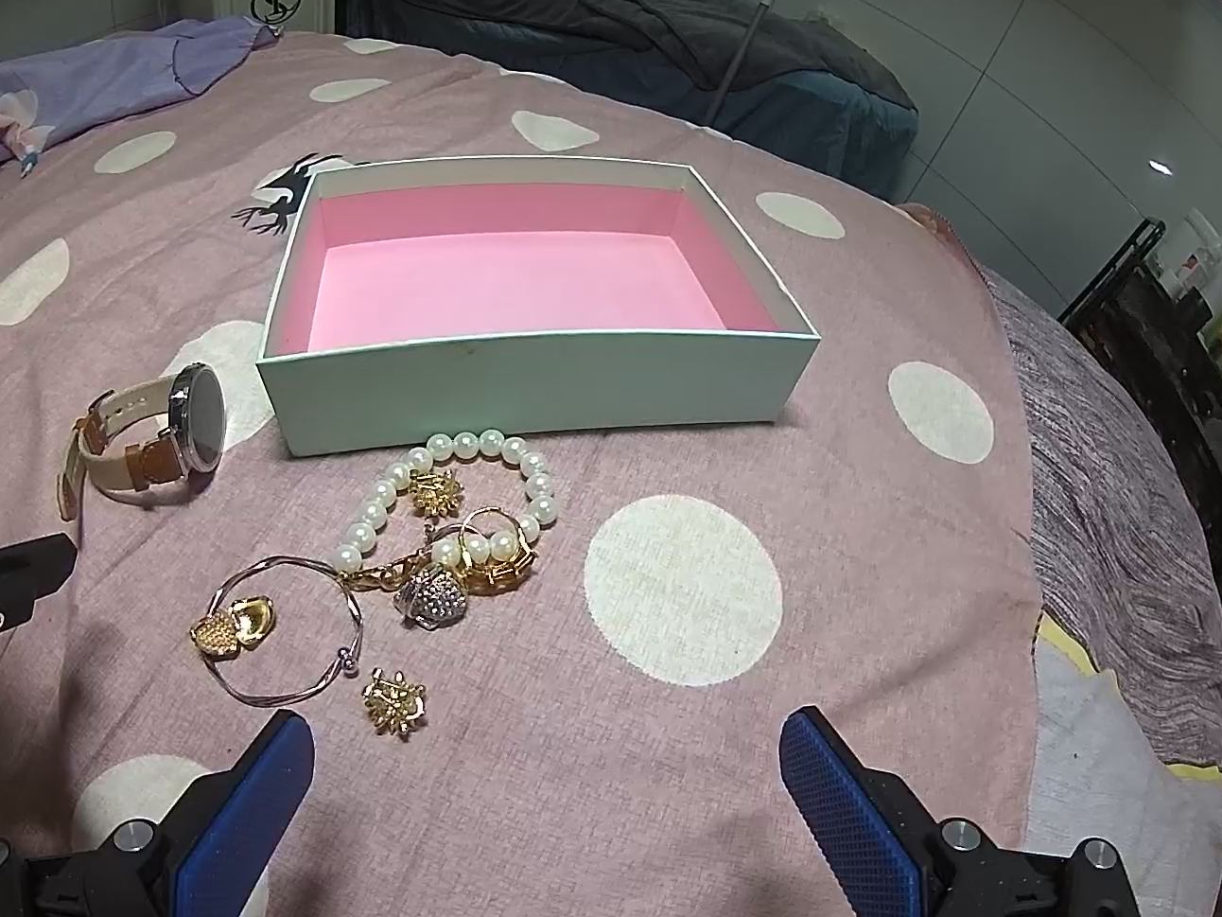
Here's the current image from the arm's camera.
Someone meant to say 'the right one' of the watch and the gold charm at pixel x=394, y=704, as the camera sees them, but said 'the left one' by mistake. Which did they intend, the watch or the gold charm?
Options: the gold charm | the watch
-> the gold charm
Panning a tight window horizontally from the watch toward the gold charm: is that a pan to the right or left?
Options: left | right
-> right
